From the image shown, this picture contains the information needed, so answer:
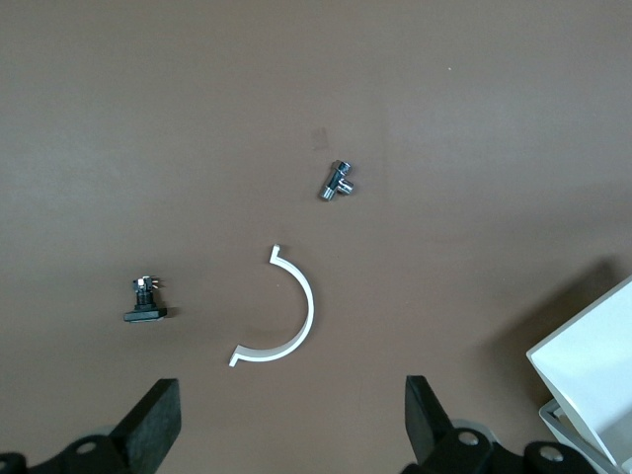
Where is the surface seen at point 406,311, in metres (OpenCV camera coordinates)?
(0.136, 0.109, 0.596)

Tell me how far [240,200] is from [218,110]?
0.132 meters

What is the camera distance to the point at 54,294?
1.844ft

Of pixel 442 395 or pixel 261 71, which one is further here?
pixel 442 395

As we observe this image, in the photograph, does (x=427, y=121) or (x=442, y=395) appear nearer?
(x=427, y=121)

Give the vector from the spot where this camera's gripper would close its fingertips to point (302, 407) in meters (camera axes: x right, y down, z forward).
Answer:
(-0.016, 0.202, 0.442)

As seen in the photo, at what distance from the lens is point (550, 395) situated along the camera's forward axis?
2.064 ft

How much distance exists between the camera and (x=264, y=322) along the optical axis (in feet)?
1.919

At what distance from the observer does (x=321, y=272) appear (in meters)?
0.580

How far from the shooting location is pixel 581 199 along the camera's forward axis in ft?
1.928

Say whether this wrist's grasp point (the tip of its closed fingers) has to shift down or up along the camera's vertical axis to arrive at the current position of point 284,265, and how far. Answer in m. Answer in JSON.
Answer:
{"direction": "up", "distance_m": 0.027}

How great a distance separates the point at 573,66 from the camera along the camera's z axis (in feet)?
1.839

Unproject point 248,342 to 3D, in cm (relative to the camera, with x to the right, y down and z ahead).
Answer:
(-10.9, 15.5, 58.7)

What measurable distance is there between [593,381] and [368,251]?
38.6 centimetres

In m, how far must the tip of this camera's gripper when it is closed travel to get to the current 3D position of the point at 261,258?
0.417

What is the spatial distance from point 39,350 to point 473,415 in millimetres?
689

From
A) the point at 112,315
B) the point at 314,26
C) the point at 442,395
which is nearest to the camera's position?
the point at 314,26

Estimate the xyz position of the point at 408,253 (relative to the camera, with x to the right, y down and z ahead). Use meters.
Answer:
(0.136, 0.018, 0.584)

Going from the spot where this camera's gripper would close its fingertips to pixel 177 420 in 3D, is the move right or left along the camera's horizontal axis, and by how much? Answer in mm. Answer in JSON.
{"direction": "left", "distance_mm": 45}

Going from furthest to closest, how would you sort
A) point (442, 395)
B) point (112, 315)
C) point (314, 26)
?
point (442, 395) → point (112, 315) → point (314, 26)

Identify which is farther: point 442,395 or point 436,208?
point 442,395

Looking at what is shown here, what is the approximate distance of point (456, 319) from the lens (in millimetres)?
602

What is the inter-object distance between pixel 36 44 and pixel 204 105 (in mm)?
236

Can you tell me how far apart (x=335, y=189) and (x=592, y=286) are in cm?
44.5

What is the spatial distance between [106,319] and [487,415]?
0.624 meters

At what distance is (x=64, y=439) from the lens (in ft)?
1.936

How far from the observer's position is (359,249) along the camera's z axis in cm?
57.9
